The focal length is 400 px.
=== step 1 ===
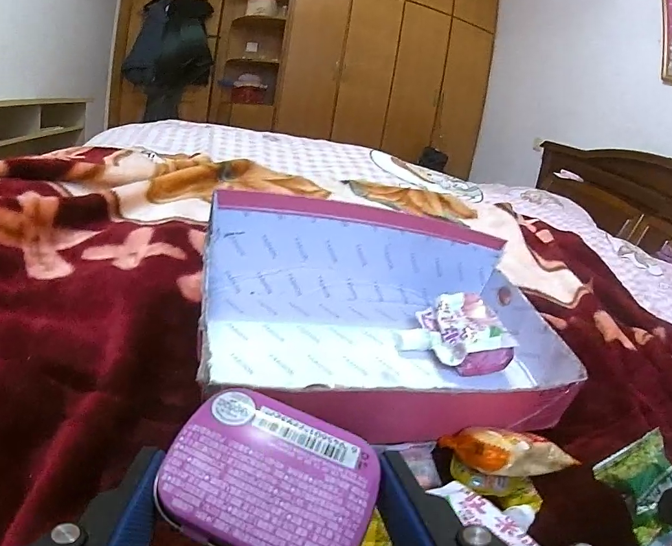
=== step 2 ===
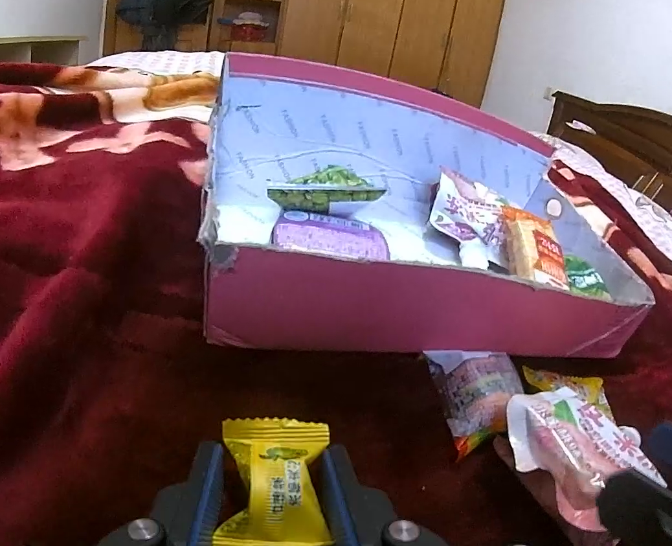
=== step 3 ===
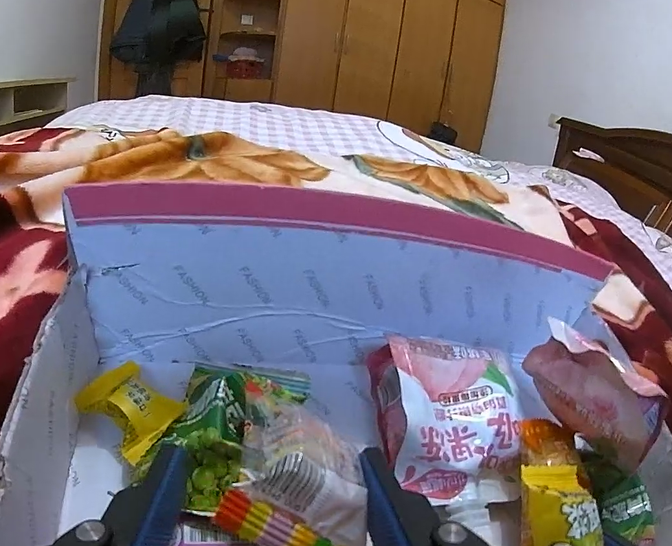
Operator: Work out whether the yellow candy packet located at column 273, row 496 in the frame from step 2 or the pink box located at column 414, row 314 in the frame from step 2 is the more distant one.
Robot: pink box
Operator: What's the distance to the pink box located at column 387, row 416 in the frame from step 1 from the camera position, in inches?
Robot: 7.8
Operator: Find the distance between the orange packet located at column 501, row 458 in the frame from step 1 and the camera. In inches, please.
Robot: 7.4
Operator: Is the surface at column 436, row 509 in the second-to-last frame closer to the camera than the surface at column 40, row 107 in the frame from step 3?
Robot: Yes.
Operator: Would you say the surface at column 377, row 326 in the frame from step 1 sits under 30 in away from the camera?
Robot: Yes.
